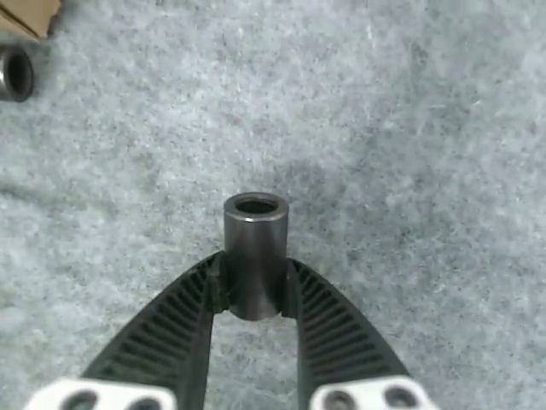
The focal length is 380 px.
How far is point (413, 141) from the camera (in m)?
0.15
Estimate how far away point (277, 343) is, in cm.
14.2
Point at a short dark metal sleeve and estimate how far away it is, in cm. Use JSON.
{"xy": [254, 215], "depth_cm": 11.1}
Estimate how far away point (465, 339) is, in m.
0.15
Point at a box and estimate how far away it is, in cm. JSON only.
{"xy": [23, 17], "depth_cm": 12.0}
